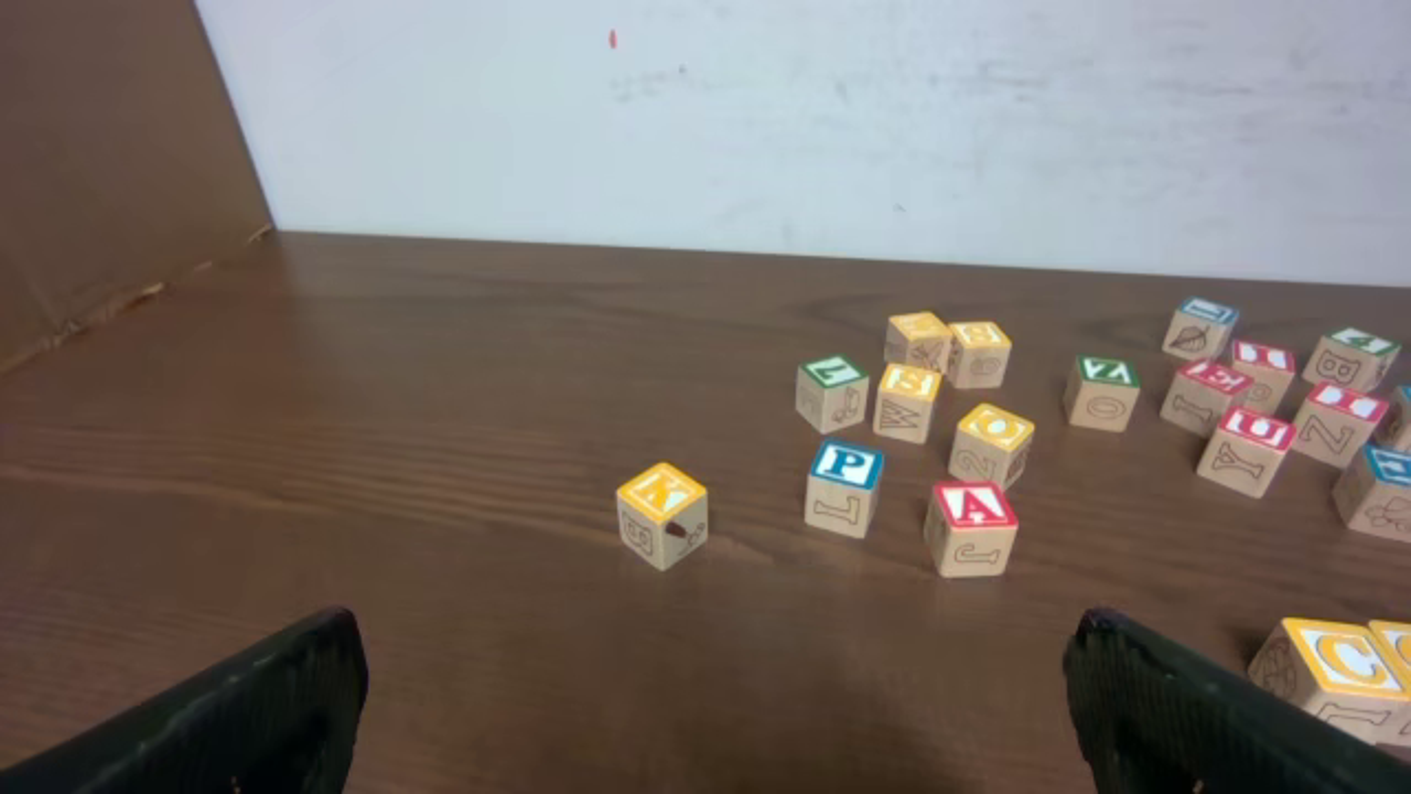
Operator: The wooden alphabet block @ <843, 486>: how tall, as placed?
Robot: 31 mm
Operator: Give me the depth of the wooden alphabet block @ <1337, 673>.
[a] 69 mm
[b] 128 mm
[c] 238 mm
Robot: [c] 238 mm
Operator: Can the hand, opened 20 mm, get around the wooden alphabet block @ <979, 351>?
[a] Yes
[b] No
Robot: [b] No
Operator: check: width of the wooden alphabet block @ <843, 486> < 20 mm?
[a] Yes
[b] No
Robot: [b] No
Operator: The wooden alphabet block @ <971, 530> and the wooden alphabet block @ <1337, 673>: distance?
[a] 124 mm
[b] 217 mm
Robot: [a] 124 mm
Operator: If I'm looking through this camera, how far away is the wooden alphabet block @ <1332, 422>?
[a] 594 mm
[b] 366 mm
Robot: [b] 366 mm
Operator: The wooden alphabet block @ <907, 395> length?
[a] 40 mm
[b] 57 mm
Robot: [a] 40 mm
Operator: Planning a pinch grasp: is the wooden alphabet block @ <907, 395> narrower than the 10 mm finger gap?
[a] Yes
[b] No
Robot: [b] No
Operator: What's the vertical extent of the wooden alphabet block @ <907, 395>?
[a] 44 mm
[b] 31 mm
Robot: [b] 31 mm
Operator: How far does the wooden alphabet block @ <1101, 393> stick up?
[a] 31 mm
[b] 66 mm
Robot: [a] 31 mm
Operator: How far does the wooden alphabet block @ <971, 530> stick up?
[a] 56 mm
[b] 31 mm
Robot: [b] 31 mm
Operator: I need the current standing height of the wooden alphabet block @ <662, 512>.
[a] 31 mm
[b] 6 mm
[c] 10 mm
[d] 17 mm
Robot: [a] 31 mm
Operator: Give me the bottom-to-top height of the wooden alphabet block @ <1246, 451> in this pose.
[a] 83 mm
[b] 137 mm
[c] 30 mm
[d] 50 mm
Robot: [c] 30 mm
